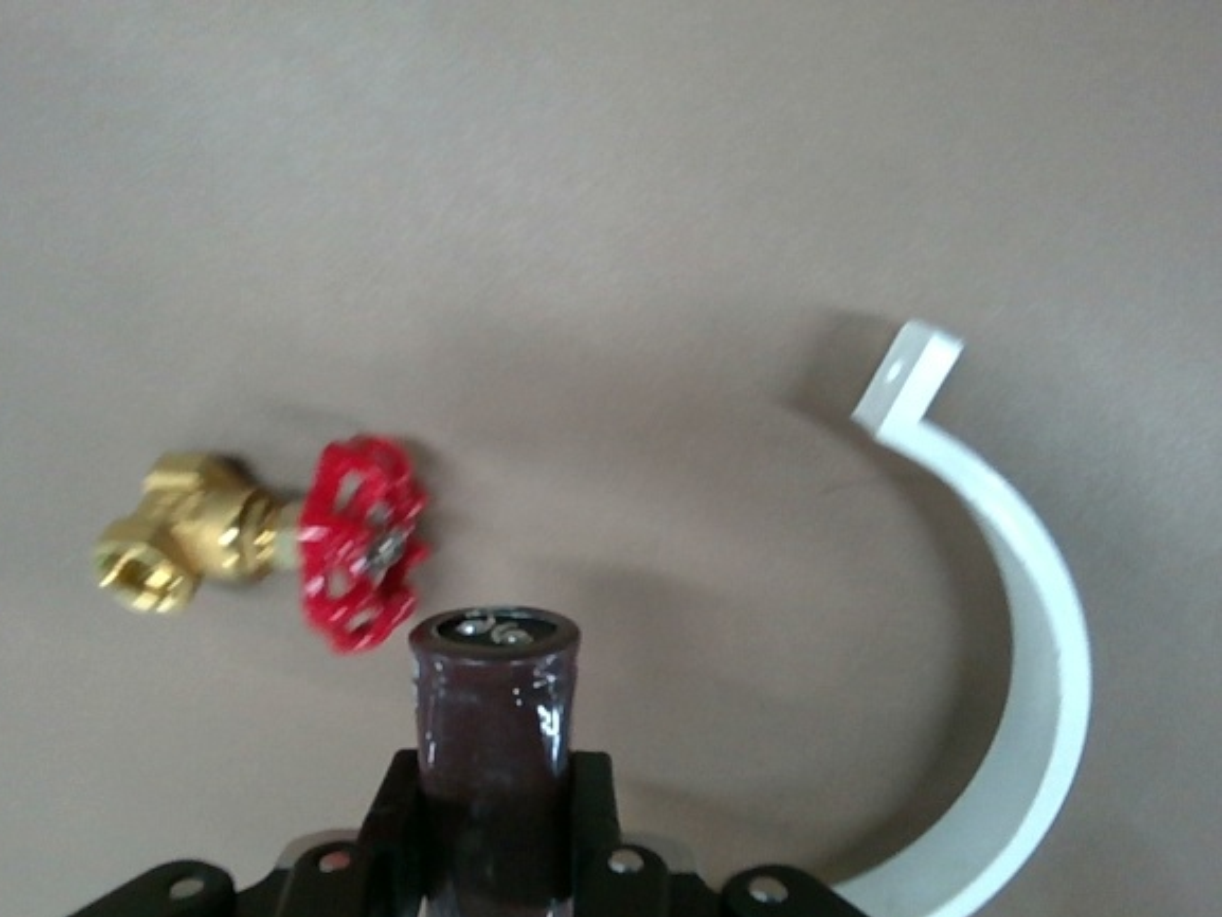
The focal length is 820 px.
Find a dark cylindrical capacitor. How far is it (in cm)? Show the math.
Position in the image: (494, 786)
Edge pixels: (426, 797), (566, 797)
Span in pixels = 566 - 426 = 140 px
True span ~ 2.4 cm
Distance = focal length * true span / span in pixels = 820 * 2.4 / 140 = 14.1 cm
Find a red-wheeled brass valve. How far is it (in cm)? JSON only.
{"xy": [363, 541], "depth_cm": 18.3}
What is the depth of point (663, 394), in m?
0.21
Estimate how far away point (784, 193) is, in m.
0.19
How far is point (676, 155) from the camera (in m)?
0.19
